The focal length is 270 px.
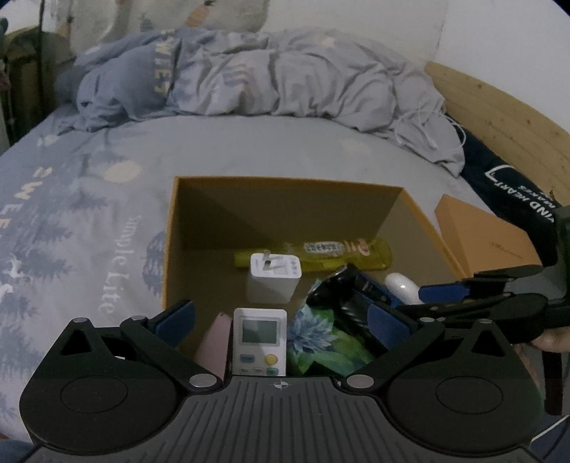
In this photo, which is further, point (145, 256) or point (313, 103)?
point (313, 103)

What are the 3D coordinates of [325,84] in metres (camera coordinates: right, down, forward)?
(0.148, -0.551, 0.837)

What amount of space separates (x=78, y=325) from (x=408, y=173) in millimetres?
779

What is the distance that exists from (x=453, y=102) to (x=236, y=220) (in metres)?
1.430

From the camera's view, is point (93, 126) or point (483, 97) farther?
point (483, 97)

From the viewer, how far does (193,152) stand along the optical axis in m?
0.548

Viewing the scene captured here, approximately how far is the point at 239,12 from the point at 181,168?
102.9 centimetres

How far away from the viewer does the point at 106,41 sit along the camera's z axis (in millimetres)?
807

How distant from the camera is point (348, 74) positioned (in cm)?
85.8

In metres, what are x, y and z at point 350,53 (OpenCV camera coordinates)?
(0.270, -0.755, 0.874)

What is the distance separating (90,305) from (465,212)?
2.218 feet

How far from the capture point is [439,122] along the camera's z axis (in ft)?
2.967

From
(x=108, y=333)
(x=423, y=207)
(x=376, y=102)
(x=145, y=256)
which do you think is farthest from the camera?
(x=376, y=102)

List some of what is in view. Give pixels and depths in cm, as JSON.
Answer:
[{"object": "remote", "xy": [259, 340], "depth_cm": 21.8}]

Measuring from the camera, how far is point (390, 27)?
1.056 metres

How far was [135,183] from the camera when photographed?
433 mm

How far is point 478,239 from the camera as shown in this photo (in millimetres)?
419

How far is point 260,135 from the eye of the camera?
0.670 metres
